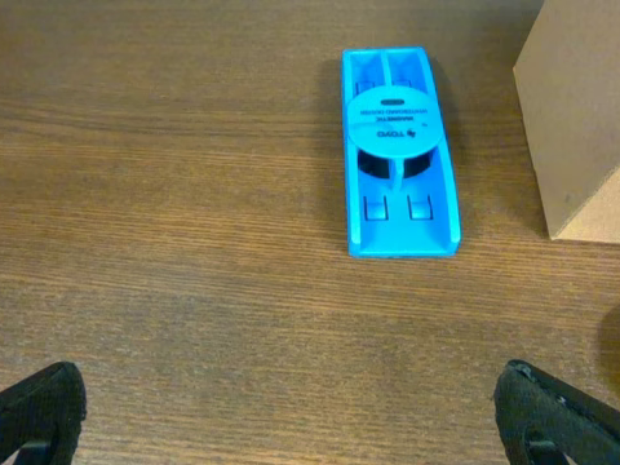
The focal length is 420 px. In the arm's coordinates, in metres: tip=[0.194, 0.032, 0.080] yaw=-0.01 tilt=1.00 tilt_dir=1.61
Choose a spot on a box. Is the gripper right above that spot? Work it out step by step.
Box: pixel (610, 69)
Where the gripper would land: (307, 429)
Offset right in the picture ≈ 0.130 m
Offset up in the picture ≈ 0.128 m
Picture right, in the arm's axes = (cos(yaw), sin(yaw)) = (cos(-0.01), sin(-0.01)) = (1.000, -0.010)
Picture up, in the arm's axes = (-sin(yaw), cos(yaw)) = (0.010, 1.000)
Move = offset right × picture right + offset up × picture up = 0.130 × (1.000, -0.010) + 0.128 × (0.010, 1.000) = (0.131, 0.127) m
Goal = tip + move = (0.194, 0.032) + (0.131, 0.127) = (0.325, 0.159) m
Length of the move = √(0.131² + 0.127²) = 0.182 m
Lined up (within 0.02 m)? 0.182 ≥ 0.02, so no
